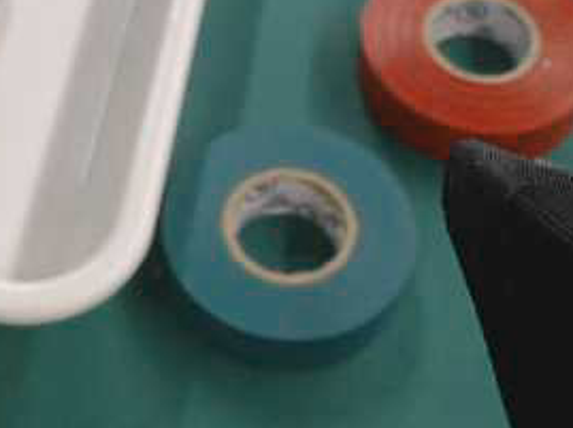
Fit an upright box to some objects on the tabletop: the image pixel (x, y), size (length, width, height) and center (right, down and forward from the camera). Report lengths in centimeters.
- blue tape roll: [335, 307], [6.7, 6.7, 2.0], [0.0, 1.1, 37.7] cm

